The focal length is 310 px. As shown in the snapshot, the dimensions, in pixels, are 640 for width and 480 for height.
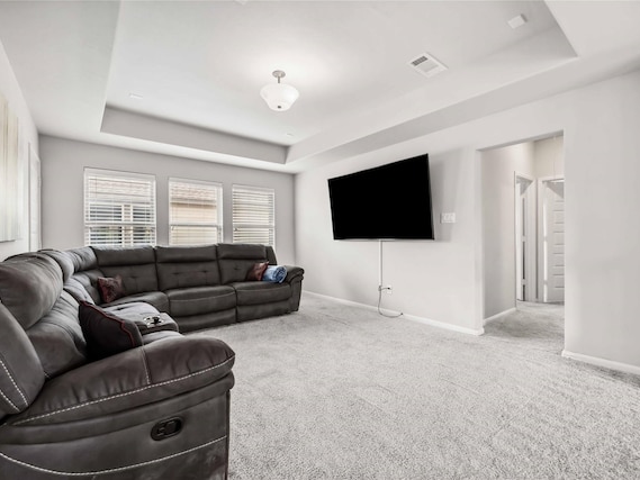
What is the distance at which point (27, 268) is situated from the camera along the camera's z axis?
129 cm

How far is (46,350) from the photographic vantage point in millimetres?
1095

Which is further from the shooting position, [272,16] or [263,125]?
[263,125]

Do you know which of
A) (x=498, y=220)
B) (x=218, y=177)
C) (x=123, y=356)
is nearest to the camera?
(x=123, y=356)

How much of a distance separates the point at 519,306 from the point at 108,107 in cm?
641

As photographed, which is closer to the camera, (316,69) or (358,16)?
(358,16)

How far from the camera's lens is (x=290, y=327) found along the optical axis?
12.4 ft

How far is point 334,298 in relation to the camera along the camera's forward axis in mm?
5539

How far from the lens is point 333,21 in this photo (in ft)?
7.87

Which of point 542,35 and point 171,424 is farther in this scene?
point 542,35

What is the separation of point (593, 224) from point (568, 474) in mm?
2147

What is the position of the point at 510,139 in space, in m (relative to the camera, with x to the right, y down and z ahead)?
(1.94, -1.03, 3.34)

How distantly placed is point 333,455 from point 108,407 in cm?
107

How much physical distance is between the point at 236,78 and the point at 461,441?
3478 millimetres

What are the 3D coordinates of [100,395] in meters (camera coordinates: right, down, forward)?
(-0.75, 0.53, 1.04)

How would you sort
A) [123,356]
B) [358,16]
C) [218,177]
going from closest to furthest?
1. [123,356]
2. [358,16]
3. [218,177]

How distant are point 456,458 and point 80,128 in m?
4.77

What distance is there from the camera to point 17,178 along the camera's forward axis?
2.20 meters

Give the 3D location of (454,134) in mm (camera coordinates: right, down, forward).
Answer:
(1578, -1243, 3789)

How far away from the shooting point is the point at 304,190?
6.12m

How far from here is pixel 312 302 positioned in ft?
17.3

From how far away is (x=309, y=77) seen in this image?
3208mm

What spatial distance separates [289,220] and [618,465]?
17.7ft
